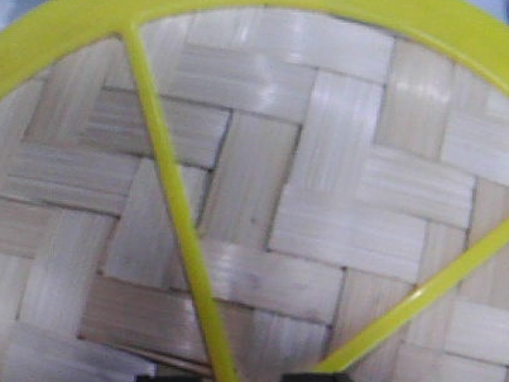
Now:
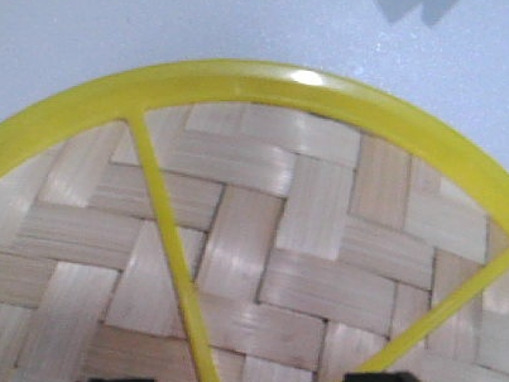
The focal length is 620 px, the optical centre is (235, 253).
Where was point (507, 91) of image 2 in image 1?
hidden
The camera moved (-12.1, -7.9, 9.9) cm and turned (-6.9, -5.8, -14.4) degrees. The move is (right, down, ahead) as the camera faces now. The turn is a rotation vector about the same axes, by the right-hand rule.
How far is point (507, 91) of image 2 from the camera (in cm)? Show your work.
Same point in image 1: hidden, so can't triangulate
Estimated depth ~ 32.9 cm
